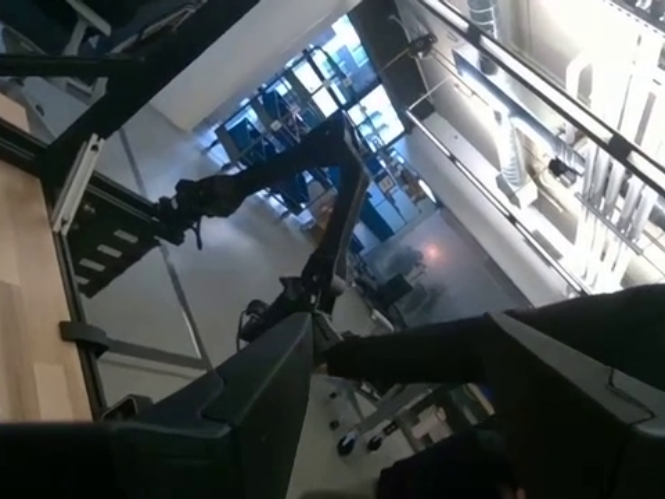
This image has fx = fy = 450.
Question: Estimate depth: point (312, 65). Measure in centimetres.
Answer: 492

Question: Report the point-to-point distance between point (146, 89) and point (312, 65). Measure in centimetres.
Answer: 461

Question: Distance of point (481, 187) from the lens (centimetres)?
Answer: 488

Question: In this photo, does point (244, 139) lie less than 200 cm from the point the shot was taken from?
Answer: No.

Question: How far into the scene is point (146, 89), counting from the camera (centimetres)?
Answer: 66

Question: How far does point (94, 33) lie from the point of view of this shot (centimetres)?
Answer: 196

